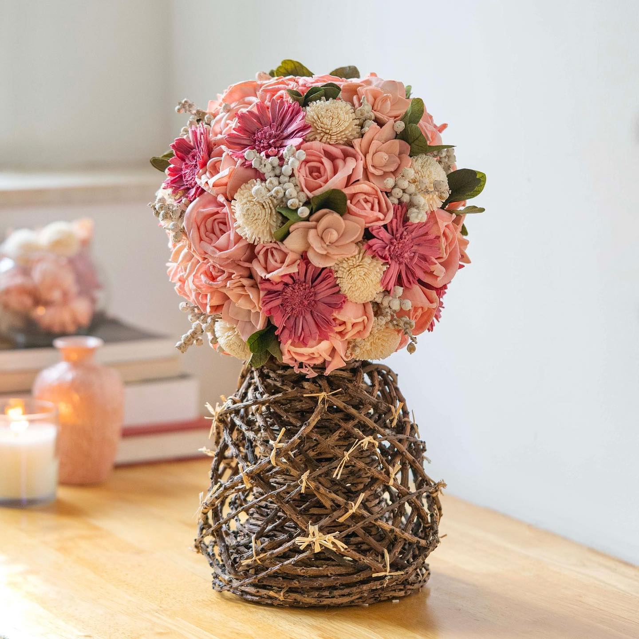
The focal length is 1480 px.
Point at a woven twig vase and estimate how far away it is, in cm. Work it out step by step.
Location: (318, 490)
Edges: (303, 375), (329, 605)
Apparent size = sqrt((329 - 303)^2 + (605 - 375)^2) = 231 px
Real size: about 18.8 cm
Depth = focal length * real size / apparent size = 1480 * 18.8 / 231 = 120.5 cm
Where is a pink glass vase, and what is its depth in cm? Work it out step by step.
Location: (83, 409)
Edges: (74, 335), (93, 482)
Apparent size = sqrt((93 - 74)^2 + (482 - 335)^2) = 148 px
Real size: about 15.9 cm
Depth = focal length * real size / apparent size = 1480 * 15.9 / 148 = 159.0 cm
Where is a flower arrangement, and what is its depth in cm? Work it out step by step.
Location: (313, 218)
Edges: (171, 242), (482, 188)
Apparent size = sqrt((482 - 171)^2 + (242 - 188)^2) = 316 px
Real size: about 24.4 cm
Depth = focal length * real size / apparent size = 1480 * 24.4 / 316 = 114.3 cm
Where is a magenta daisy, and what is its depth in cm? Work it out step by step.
Location: (302, 303)
Edges: (275, 331), (334, 275)
Apparent size = sqrt((334 - 275)^2 + (331 - 275)^2) = 81 px
Real size: about 6.2 cm
Depth = focal length * real size / apparent size = 1480 * 6.2 / 81 = 113.3 cm
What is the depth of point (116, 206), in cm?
182.2
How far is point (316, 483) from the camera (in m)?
1.172
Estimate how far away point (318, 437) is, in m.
1.175
